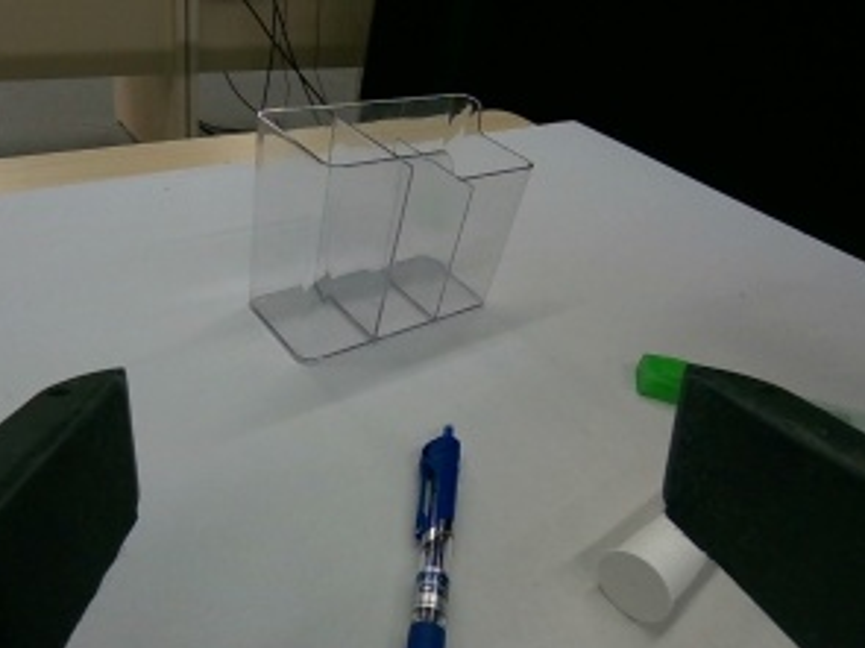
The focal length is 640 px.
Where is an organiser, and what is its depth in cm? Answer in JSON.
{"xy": [385, 221], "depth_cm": 27.4}
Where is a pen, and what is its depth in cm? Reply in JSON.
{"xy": [432, 564], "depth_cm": 22.1}
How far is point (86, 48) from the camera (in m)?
1.503
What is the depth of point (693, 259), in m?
0.461
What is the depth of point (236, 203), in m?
0.421
